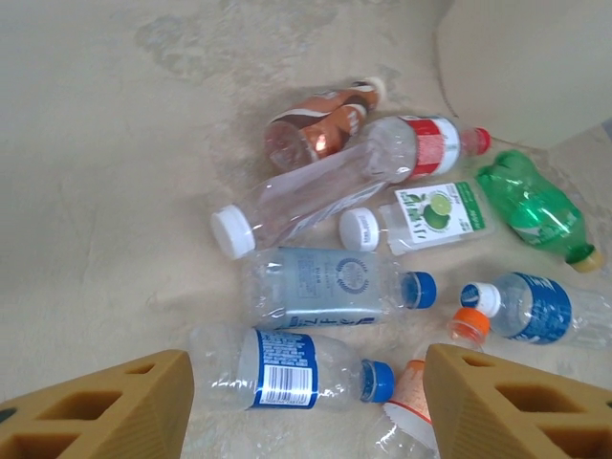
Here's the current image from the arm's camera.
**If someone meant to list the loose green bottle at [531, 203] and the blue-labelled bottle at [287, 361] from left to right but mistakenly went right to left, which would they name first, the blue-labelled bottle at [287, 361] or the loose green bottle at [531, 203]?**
The loose green bottle

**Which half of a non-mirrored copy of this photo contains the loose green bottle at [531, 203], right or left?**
Right

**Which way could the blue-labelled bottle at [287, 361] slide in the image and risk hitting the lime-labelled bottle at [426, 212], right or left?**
Right

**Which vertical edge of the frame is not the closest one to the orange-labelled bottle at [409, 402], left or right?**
Left

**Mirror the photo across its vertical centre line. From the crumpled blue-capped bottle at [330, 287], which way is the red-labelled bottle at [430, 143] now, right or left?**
Left

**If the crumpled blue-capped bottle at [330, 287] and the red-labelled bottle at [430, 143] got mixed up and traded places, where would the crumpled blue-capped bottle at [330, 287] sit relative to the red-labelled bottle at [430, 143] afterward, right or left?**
Right

